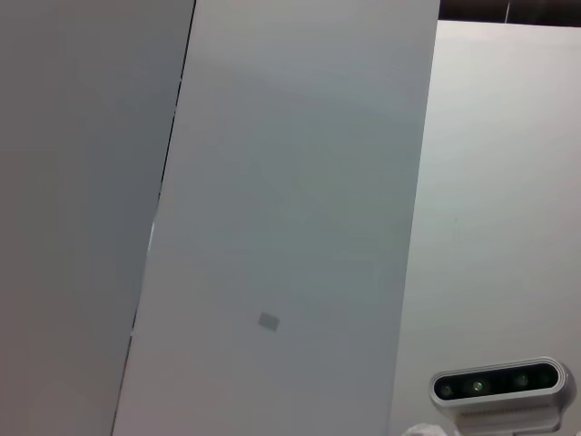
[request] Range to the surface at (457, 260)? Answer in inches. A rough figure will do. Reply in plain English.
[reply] 69 in or so.
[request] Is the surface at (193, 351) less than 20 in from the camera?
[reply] no
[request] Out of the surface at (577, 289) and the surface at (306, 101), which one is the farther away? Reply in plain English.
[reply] I think the surface at (577, 289).
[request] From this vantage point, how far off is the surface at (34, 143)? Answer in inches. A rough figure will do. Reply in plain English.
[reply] Somewhere near 23 in.
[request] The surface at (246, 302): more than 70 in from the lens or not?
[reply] no
